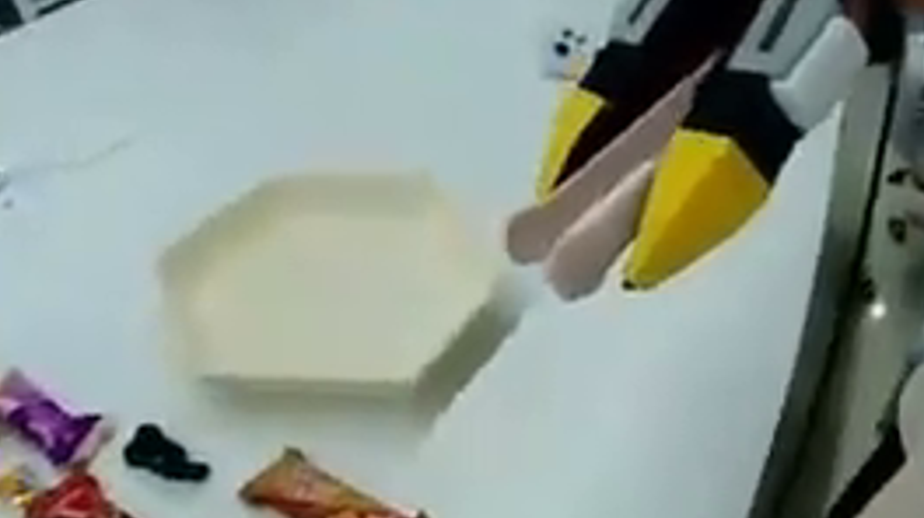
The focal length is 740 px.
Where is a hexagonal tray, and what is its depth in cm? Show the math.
Position in the image: (330, 285)
Edge pixels: (162, 281), (495, 281)
Apparent size = 495 - 162 = 333 px
True size ≈ 20.5 cm
Depth = focal length * true size / apparent size = 740 * 20.5 / 333 = 45.6 cm
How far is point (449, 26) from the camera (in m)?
0.854
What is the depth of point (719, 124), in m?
0.189
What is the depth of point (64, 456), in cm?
34.8
